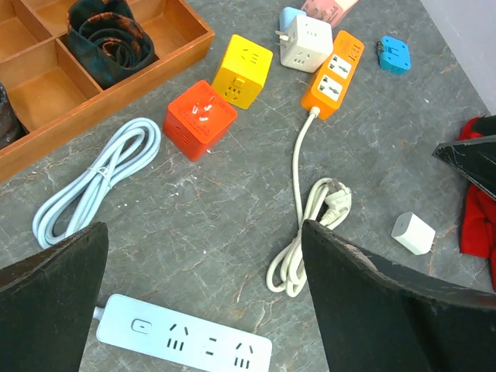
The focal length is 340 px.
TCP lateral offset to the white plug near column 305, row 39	right 14.2 cm
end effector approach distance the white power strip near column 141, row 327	1.7 cm
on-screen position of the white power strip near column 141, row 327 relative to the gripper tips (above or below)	below
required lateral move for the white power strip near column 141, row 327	left
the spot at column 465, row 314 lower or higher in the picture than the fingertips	lower
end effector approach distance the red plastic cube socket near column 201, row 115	21.6 cm
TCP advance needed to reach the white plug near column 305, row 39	37.6 cm
